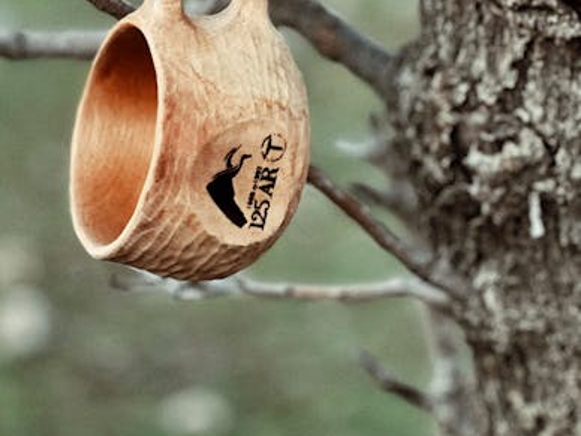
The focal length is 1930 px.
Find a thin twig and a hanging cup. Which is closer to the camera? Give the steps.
Thin twig: pixel (285, 289), depth ≈ 76.0 cm
Hanging cup: pixel (190, 125), depth ≈ 58.9 cm
Comparison: 58.9 < 76.0
Closer to the camera: hanging cup
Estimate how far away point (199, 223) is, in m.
0.597
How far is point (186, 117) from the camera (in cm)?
58.8
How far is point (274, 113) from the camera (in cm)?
60.5
